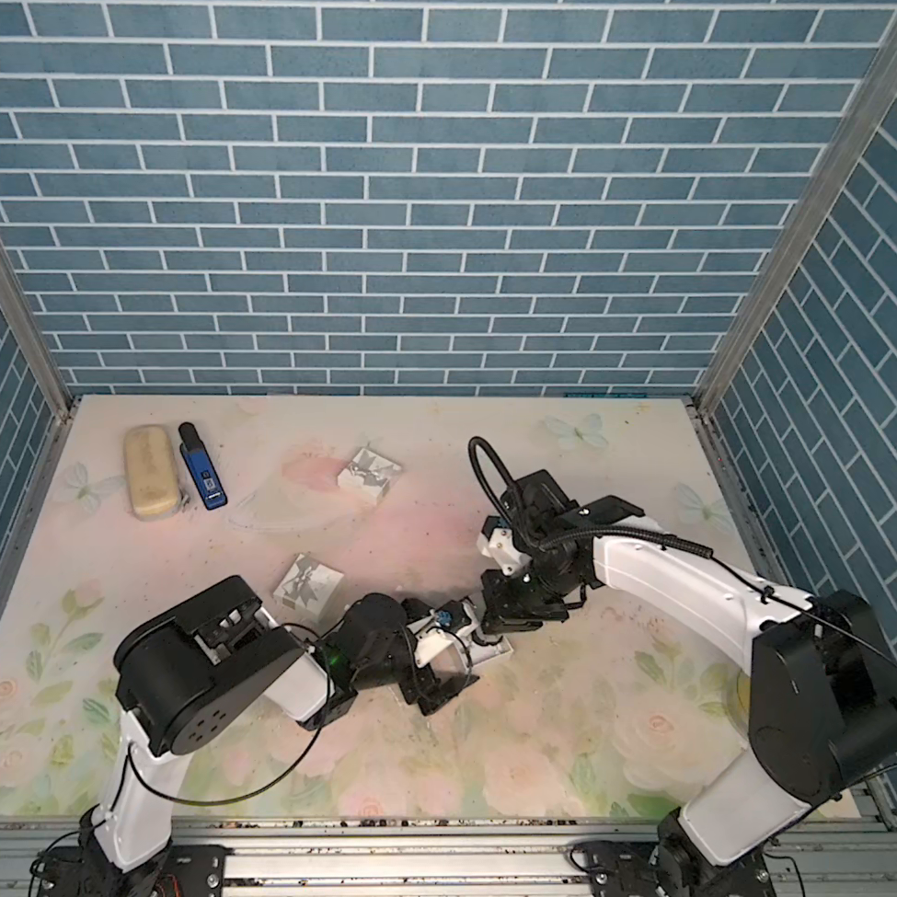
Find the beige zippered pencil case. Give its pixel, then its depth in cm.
(153, 491), 105.1 cm
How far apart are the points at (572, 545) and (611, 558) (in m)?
0.047
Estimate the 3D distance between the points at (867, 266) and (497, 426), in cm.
57.0
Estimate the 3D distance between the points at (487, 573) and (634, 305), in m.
0.583
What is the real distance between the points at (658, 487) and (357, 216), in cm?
65.1
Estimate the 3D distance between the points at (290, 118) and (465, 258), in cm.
33.3
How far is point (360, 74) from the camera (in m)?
0.844
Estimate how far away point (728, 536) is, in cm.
107.0
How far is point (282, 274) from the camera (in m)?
1.072
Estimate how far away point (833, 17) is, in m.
0.802
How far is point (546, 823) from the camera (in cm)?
82.3
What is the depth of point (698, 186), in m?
0.962
